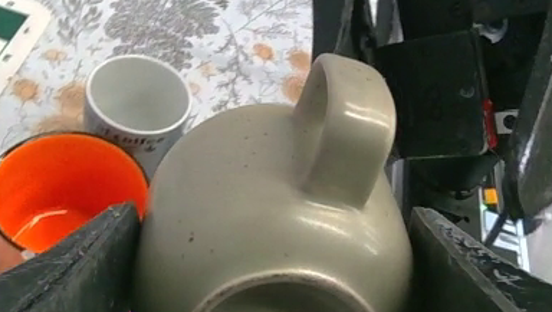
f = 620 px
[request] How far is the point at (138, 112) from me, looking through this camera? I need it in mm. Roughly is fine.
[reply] 417
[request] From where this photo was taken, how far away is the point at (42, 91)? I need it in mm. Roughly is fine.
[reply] 491
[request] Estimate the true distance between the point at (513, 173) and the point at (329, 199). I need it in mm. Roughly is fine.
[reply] 64
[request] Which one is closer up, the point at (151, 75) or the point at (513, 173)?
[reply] point at (513, 173)
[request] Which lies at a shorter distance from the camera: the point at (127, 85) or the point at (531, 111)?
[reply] point at (531, 111)
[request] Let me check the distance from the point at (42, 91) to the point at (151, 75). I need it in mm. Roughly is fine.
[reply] 123
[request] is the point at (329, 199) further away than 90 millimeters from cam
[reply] Yes.
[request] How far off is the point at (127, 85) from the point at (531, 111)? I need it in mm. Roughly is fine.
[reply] 304
